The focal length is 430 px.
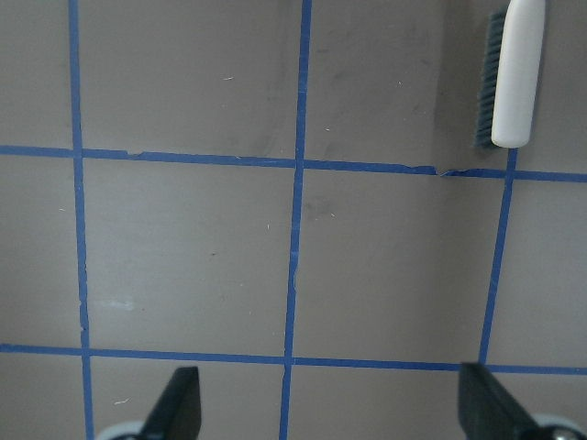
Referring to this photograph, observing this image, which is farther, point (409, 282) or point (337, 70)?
point (409, 282)

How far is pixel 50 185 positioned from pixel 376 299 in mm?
393

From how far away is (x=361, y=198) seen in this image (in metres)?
0.481

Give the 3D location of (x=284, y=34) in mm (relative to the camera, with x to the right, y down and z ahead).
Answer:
(-10, -196, 446)

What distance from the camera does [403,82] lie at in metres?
0.457

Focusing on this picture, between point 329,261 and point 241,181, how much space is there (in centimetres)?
13.7

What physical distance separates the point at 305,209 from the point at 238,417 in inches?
10.91

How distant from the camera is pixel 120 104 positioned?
0.458 metres

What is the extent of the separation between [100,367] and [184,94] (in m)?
0.341

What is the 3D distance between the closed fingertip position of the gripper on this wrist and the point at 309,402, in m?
0.405

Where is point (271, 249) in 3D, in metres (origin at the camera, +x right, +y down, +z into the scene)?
(-0.026, 0.033, 0.491)

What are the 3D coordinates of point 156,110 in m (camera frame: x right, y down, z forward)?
(-0.150, -0.120, 0.460)

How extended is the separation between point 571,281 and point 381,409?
0.276m

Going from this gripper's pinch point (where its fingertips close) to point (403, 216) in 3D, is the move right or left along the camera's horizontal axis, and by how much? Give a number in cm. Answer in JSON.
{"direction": "right", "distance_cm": 11.1}

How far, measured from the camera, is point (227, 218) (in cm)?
48.4

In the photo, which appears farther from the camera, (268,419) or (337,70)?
(268,419)

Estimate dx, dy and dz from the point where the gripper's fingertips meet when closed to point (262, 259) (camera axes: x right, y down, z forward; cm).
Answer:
(-4.9, -1.3, 33.3)

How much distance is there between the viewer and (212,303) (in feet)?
1.651

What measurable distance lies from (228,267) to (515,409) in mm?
404

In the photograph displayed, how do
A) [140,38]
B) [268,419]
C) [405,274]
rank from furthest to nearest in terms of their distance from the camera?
[268,419]
[405,274]
[140,38]

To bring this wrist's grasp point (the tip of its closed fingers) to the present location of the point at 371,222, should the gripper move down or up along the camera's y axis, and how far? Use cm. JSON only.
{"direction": "up", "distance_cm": 5.7}

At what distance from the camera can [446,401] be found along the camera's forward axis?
1.740 feet

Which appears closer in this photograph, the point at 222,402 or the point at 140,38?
the point at 140,38

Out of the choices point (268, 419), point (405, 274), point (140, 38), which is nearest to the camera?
point (140, 38)

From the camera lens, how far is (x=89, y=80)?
45.3 centimetres

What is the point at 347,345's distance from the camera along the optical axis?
51.5cm

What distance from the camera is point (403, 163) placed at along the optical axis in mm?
473
